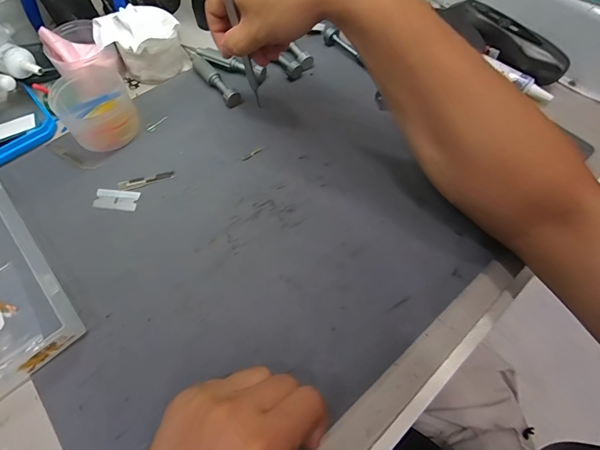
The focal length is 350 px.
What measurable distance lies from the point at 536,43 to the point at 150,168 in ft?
1.360

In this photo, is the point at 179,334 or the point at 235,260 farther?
the point at 235,260

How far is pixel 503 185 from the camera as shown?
9.61 inches

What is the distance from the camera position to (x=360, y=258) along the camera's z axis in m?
0.295

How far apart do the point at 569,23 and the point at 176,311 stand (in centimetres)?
46.9

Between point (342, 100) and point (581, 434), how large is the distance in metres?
0.550

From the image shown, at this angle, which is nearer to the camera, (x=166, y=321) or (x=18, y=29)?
(x=166, y=321)

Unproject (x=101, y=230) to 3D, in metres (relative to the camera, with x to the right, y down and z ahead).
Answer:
(-0.169, 0.005, 0.289)

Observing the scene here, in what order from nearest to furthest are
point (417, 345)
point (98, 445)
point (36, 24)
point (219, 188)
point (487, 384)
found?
point (98, 445) < point (417, 345) < point (219, 188) < point (36, 24) < point (487, 384)

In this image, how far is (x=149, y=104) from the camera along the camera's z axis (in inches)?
13.98

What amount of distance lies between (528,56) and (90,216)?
0.462 metres

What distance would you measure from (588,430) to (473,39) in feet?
1.737

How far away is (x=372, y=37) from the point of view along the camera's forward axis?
0.753 ft

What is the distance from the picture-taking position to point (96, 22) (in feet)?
1.106

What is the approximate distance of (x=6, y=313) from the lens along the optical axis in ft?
0.830

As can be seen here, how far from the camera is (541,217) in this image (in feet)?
0.800

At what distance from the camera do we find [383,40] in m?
0.228

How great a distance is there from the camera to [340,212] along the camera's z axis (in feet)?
1.017

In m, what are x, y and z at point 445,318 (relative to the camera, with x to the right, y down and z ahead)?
(0.109, 0.071, 0.283)

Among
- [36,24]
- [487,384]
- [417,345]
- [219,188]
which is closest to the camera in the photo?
[417,345]

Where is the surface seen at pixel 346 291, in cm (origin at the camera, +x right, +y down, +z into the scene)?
(3.5, 5.2, 28.2)

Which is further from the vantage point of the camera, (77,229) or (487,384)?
(487,384)

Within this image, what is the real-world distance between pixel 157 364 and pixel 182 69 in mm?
311
